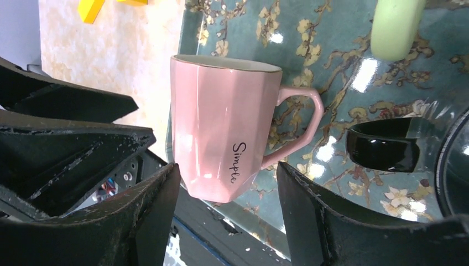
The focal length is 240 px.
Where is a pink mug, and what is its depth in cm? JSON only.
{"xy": [228, 92], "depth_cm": 15.0}
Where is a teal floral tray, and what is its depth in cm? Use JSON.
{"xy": [303, 35], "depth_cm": 18.9}
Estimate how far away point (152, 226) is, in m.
0.098
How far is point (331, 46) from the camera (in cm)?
17.9
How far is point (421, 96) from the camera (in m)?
0.155
